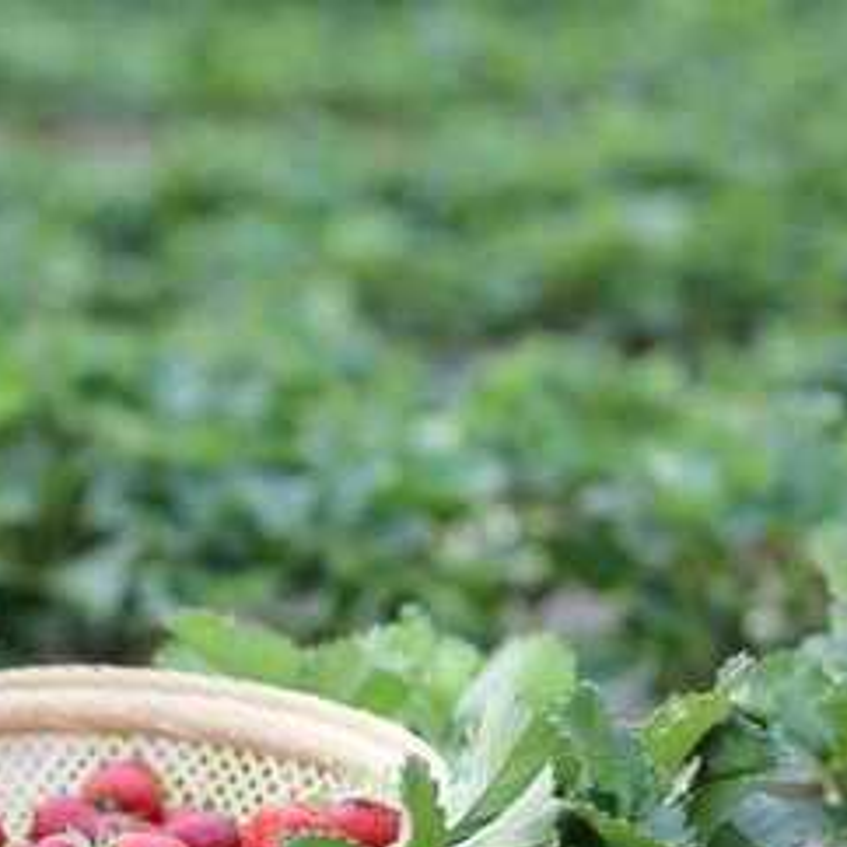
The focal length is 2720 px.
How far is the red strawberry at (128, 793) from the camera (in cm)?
272.1
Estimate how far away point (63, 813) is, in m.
2.650
